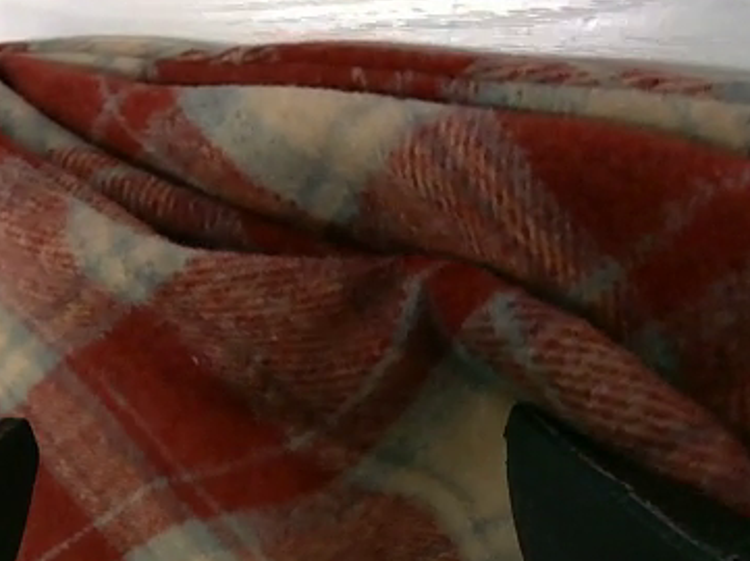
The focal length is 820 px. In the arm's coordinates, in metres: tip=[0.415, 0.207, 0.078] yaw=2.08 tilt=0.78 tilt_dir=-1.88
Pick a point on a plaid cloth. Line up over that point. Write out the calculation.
Plaid cloth: pixel (266, 281)
Spot straight below the gripper: (314, 400)
Error right in the picture: about -0.008 m
Error up in the picture: about 0.024 m
Picture right, in the arm's axes = (cos(yaw), sin(yaw)) = (cos(2.08), sin(2.08)) = (-0.487, 0.873)
Picture up, in the arm's axes = (-sin(yaw), cos(yaw)) = (-0.873, -0.487)
Move = error right * picture right + error up * picture up = -0.008 * (-0.487, 0.873) + 0.024 * (-0.873, -0.487) = (-0.017, -0.019) m
Goal = tip + move = (0.415, 0.207) + (-0.017, -0.019) = (0.398, 0.188) m
Distance to move = sqrt((-0.017)^2 + (-0.019)^2) = 0.025 m
Already lined up (within 0.02 m)? 0.025 >= 0.02, so no
